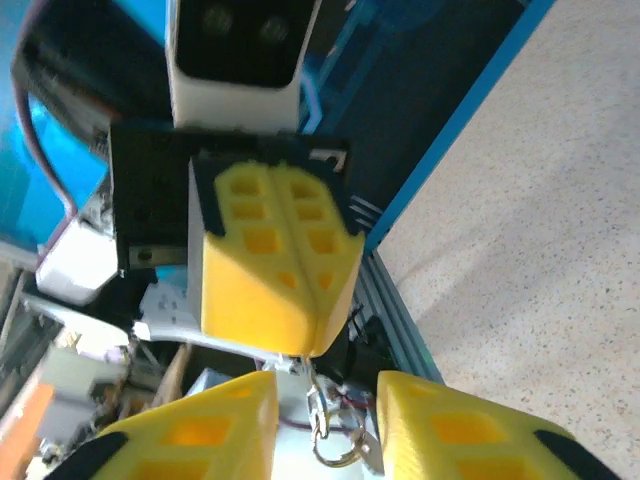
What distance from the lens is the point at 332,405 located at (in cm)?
60.5

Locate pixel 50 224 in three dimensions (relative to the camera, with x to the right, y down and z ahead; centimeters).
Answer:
(-50.6, -3.7, 72.3)

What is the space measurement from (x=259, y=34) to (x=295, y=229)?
67 millimetres

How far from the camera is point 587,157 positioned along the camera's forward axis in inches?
16.35

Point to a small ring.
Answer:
[336,458]

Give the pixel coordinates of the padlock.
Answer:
(316, 403)

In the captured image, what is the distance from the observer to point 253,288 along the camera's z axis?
10.1 centimetres

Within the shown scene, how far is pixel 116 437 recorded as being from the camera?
63 mm

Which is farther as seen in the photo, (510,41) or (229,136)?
(510,41)

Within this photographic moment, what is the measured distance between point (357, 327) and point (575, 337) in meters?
0.35

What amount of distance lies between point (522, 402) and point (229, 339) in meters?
0.35

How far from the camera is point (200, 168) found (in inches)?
4.85

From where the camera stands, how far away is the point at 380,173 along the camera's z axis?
0.76 meters

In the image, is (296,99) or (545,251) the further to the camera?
(545,251)

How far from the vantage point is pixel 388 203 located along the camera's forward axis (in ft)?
2.60

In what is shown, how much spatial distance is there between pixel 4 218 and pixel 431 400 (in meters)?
0.88

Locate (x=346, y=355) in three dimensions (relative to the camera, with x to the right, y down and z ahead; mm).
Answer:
(32, 144, 505)

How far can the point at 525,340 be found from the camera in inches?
15.32

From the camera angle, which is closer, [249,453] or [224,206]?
[249,453]
